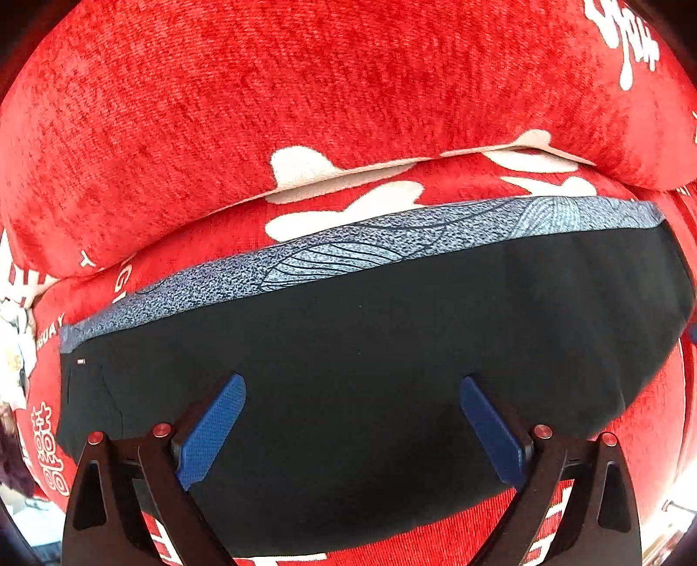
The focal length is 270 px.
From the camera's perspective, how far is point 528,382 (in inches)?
5.04

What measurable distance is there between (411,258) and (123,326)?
9.17 inches

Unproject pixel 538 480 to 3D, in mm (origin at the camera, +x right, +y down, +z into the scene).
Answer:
(47, 47, 44)

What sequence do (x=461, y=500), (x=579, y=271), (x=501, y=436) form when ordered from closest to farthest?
(x=501, y=436) → (x=461, y=500) → (x=579, y=271)

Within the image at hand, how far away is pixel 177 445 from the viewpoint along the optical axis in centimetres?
5.9

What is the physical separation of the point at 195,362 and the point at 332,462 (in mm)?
107

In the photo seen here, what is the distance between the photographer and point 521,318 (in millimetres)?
142

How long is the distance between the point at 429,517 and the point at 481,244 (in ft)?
0.556

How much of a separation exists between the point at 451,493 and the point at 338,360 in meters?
0.102

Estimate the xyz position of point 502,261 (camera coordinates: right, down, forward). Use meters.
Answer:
(0.098, -0.022, 0.155)

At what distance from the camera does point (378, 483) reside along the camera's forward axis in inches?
4.76

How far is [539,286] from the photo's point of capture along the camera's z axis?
146 millimetres

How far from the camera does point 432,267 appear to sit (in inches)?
6.29

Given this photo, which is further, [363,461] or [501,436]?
[363,461]

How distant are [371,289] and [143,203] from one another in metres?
0.179

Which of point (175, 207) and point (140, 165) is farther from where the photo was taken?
point (175, 207)

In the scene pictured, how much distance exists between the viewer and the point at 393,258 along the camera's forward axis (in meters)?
0.163

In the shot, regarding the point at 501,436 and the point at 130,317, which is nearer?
the point at 501,436

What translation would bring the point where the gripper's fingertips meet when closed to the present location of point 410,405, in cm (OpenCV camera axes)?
(3.2, 2.5, 0.5)

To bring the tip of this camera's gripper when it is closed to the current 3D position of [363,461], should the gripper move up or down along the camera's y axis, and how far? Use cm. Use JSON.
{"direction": "down", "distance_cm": 5.6}

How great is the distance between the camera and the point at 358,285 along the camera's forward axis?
0.161 metres

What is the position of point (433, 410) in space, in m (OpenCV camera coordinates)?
(0.045, 0.062, 0.133)

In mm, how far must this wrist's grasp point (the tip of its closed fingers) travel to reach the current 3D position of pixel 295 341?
42

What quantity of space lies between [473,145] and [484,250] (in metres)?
0.075

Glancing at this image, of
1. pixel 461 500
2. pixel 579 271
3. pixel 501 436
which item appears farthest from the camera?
pixel 579 271

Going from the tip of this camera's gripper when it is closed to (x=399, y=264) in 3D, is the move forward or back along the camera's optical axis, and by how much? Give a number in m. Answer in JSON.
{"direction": "forward", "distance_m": 0.031}

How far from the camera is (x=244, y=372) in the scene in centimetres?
15.2
